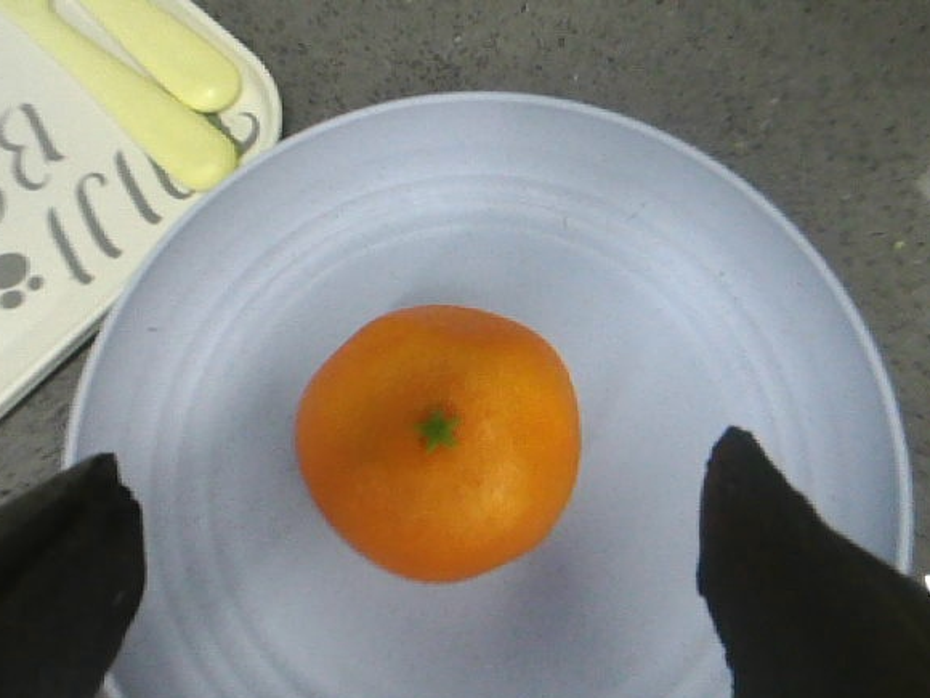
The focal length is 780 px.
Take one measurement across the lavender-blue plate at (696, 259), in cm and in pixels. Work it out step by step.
Physical size ≈ 21.7 cm
Edge pixels: (71, 431), (903, 431)
Size in the image = 903 - 71 = 832 px
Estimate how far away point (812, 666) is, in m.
0.079
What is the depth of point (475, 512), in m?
0.172
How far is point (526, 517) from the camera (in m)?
0.175
